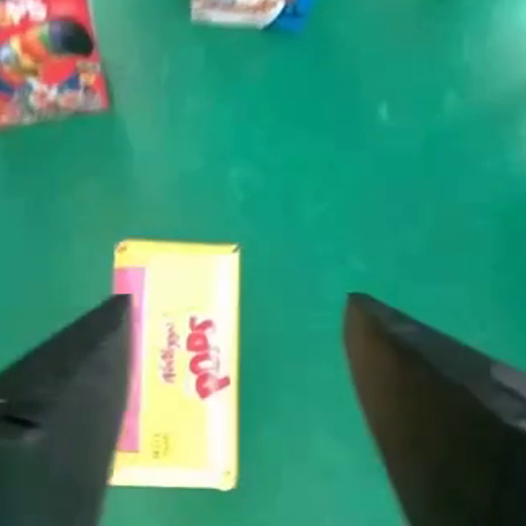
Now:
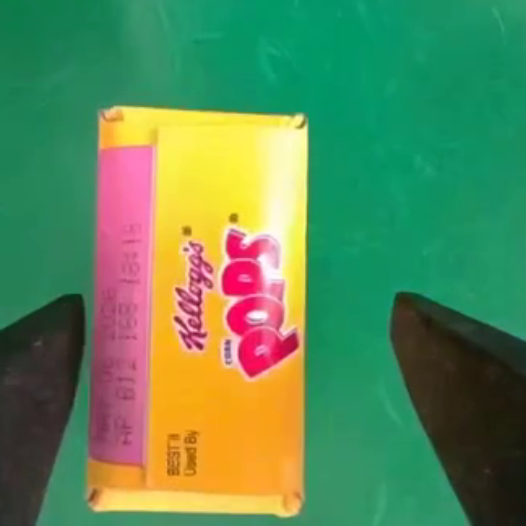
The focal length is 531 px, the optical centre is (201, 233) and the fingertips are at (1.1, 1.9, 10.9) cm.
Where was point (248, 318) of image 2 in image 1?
[200, 365]
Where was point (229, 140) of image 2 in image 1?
[191, 263]
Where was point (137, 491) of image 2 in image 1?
[133, 466]
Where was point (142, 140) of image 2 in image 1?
[139, 263]
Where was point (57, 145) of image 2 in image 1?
[77, 250]
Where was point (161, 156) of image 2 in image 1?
[150, 273]
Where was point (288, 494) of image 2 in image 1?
[223, 472]
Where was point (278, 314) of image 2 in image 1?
[217, 363]
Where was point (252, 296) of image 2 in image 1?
[203, 352]
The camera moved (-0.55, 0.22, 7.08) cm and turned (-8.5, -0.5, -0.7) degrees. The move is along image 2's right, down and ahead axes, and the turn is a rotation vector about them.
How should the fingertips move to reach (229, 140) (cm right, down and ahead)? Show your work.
Match in image 1: (191, 263)
Lens distortion: small
Corrected for the turn = (191, 263) rotated by (8.5, 0.5, 0.7) degrees = (196, 184)
Disparity in y = 184 - 140 = 44 px
Pixels from centre = 184 - 233 = -49 px
Depth = (focal length × move down - pixels from centre × move ahead) / disparity = (531 × 0.22 - (-49) × 7.08) / 44 = (116.82 - (-346.92)) / 44 = 463.74 / 44 = 10.5 cm
Right of the camera = (x - centre x) × depth / focal length = (229 - 201) × 10.5 / 531 = 0.6 cm
Down from the camera = (y - centre y) × depth / focal length = (140 - 233) × 10.5 / 531 = -1.8 cm
From the fingertips = (right, down, depth) - fingertips = (0.6, -1.8, 10.5) - (1.1, 1.9, 10.9) = (-0.5, -3.7, -0.4) cm
If I closed now, would that point be between the fingertips? no
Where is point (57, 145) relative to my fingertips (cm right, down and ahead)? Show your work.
Match in image 1: (77, 250)
Lens distortion: small
Corrected for the turn = (77, 250) rotated by (8.5, 0.5, 0.7) degrees = (81, 169)
Disparity in x = 81 - 57 = 24 px
Pixels from centre = 81 - 201 = -120 px
Depth = (focal length × move right - pixels from centre × move ahead) / disparity = (531 × (-0.55) - (-120) × 7.08) / 24 = (-292.05 - (-849.6)) / 24 = 557.55 / 24 = 23.2 cm
Right of the camera = (x - centre x) × depth / focal length = (57 - 201) × 23.2 / 531 = -6.3 cm
Down from the camera = (y - centre y) × depth / focal length = (145 - 233) × 23.2 / 531 = -3.8 cm
From the fingertips = (right, down, depth) - fingertips = (-6.3, -3.8, 23.2) - (1.1, 1.9, 10.9) = (-7.4, -5.7, 12.3) cm
If I closed now, would that point be between the fingertips? no
